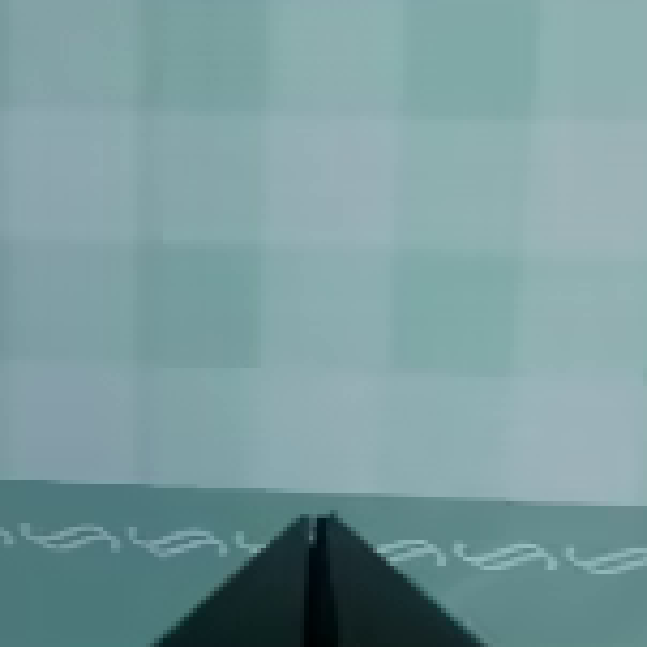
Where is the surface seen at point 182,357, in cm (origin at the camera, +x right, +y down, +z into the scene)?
(-4.8, 1.2, 33.2)

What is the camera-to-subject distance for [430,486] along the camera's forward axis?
33.2 centimetres

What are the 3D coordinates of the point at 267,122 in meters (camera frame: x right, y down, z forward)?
(-0.018, -0.066, 0.321)

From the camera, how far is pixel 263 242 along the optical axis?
32.7cm

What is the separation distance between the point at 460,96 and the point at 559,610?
17.5 centimetres

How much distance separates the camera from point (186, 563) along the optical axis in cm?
34.1

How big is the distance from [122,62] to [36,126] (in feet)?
0.12

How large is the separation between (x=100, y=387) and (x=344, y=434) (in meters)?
0.09

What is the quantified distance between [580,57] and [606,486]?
14.0 cm

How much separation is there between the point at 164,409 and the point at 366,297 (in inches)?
3.10

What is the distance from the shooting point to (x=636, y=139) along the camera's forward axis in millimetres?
314

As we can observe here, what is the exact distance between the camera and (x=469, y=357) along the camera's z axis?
327mm

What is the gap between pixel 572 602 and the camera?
334 millimetres

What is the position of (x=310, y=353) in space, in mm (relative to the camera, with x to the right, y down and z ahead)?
(-4, 10, 330)

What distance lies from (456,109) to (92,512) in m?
0.18

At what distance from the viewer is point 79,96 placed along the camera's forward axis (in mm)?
324

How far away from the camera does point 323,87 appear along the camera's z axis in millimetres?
318

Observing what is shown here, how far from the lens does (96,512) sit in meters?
0.34
